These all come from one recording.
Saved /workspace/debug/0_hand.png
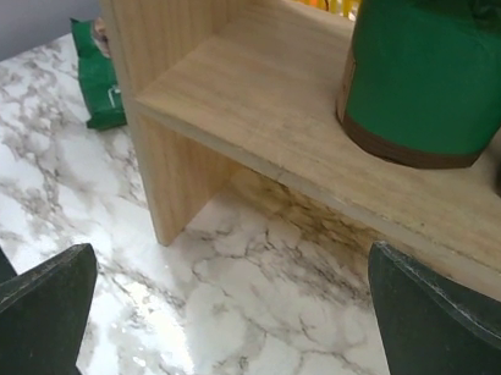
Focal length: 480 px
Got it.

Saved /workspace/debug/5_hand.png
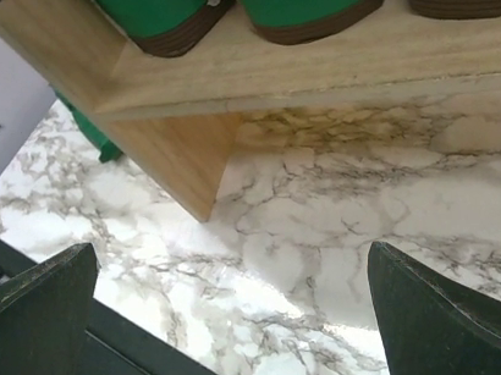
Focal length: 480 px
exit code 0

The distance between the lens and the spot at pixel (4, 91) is 83.9 centimetres.
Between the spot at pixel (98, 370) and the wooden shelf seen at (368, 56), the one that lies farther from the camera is the spot at pixel (98, 370).
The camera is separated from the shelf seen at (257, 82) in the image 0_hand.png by 38.8 centimetres.
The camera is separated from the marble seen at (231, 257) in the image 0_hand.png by 53.3 centimetres.
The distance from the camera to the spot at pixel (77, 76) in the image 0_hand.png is 71.1 centimetres.
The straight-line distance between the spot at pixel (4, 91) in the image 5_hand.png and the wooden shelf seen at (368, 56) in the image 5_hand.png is 73.5 centimetres.
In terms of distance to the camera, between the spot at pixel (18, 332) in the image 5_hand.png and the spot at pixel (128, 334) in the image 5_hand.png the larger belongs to the spot at pixel (128, 334) in the image 5_hand.png.
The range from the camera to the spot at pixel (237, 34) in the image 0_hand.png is 43.1 centimetres.
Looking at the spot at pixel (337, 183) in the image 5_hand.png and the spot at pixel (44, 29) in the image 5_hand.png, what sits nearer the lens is the spot at pixel (44, 29) in the image 5_hand.png.
